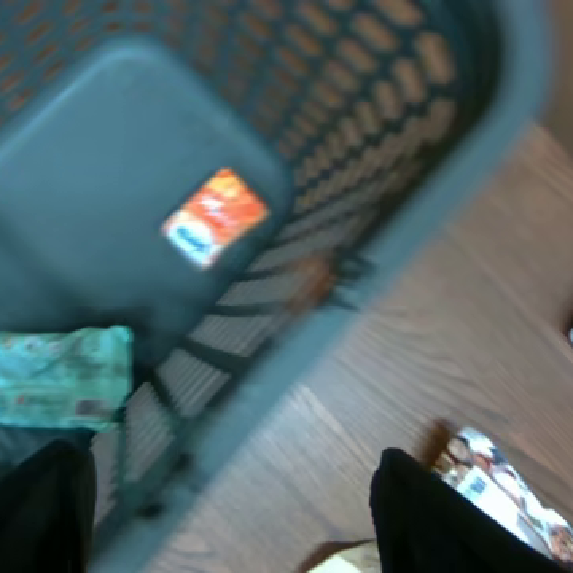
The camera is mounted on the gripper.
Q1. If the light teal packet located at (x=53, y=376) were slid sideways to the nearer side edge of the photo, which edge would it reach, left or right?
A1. left

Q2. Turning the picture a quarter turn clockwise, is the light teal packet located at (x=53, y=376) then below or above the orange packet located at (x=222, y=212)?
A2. above

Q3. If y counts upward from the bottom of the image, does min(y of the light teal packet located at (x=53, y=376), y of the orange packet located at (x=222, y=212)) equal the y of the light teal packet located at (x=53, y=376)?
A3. yes

